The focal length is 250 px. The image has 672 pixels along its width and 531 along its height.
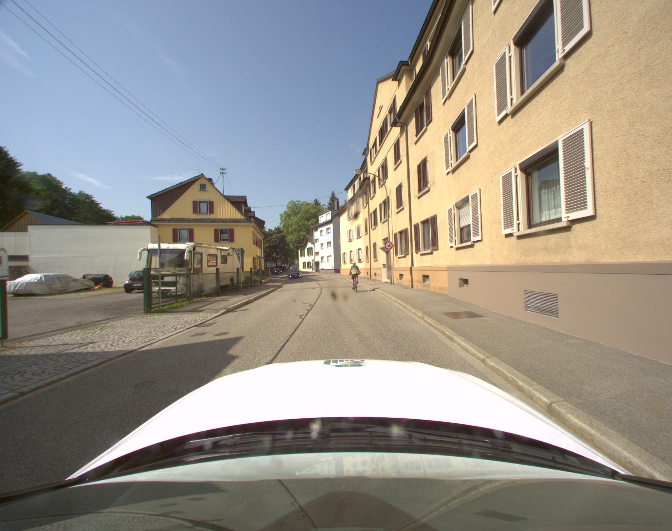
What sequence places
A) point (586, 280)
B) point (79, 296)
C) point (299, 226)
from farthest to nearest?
point (299, 226)
point (79, 296)
point (586, 280)

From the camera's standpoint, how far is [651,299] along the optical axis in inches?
128

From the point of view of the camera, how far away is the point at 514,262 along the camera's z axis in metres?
6.04

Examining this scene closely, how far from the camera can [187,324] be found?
26.2 feet

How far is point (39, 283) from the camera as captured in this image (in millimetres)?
15264

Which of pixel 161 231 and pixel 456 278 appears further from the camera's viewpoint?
pixel 161 231

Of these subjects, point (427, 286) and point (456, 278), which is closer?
point (456, 278)

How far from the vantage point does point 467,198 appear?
8.31 meters

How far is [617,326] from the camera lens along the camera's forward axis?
3.67 meters

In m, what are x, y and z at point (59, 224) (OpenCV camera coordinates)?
(-27.90, -3.86, 24.92)

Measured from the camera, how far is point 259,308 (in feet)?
34.3

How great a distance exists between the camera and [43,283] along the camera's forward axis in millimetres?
15456

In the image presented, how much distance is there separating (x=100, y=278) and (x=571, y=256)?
2712cm

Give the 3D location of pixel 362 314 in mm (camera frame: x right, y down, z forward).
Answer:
(682, 1563, 7902)

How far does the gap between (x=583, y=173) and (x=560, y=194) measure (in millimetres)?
492

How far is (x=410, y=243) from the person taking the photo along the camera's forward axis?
14.3 m

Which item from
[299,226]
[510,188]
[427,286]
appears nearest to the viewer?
[510,188]

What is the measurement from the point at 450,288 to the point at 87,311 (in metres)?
14.3

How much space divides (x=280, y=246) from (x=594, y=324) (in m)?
74.4

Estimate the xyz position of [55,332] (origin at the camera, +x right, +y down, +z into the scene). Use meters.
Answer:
(-7.58, 1.80, 6.68)

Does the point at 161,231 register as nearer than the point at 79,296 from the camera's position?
No

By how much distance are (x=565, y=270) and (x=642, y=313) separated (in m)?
1.31

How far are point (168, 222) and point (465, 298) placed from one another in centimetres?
2505
